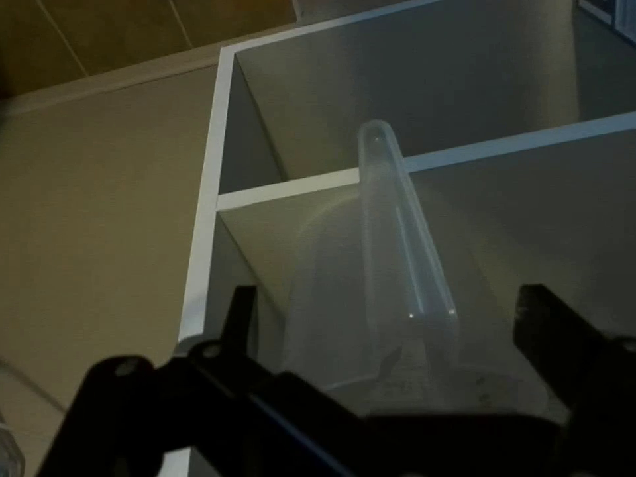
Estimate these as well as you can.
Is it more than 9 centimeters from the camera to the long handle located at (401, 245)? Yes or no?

Yes.

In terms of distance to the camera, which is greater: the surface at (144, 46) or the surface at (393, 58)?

The surface at (144, 46).

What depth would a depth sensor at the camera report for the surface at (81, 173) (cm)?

105.9 centimeters.

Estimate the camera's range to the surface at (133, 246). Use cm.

87.9 centimeters.

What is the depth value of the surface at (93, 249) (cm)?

89.4 centimeters.

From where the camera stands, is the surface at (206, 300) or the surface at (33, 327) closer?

The surface at (206, 300).

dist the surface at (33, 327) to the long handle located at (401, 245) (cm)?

79.8 centimeters.

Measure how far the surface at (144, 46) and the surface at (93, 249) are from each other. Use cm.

62.1 centimeters.

